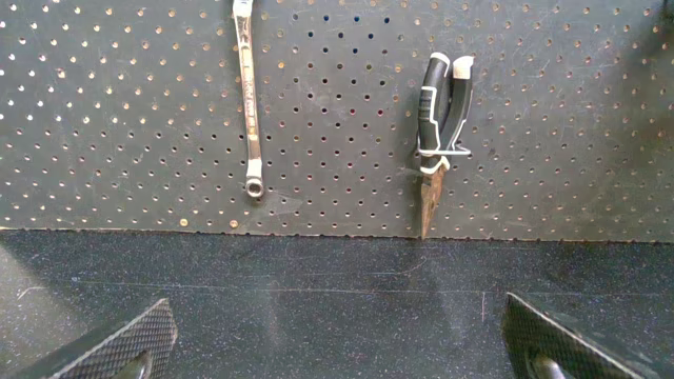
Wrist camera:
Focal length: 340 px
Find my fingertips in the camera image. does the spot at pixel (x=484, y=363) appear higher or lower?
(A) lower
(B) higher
(A) lower
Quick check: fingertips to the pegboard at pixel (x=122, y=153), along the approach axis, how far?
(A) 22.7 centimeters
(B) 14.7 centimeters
(A) 22.7 centimeters
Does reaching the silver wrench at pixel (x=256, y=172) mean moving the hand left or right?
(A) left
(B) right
(A) left
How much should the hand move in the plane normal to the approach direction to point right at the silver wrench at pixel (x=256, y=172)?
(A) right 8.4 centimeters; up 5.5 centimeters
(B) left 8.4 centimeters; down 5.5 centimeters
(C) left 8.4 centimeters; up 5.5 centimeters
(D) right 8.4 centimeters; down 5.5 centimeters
(B) left 8.4 centimeters; down 5.5 centimeters
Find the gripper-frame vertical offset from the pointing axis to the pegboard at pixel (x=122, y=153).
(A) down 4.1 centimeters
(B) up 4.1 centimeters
(A) down 4.1 centimeters
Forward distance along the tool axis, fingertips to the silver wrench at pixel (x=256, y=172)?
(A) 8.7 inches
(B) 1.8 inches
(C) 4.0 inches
(A) 8.7 inches
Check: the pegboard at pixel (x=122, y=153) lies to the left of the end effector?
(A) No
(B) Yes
(B) Yes
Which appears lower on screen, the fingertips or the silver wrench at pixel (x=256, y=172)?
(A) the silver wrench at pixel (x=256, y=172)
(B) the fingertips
(B) the fingertips
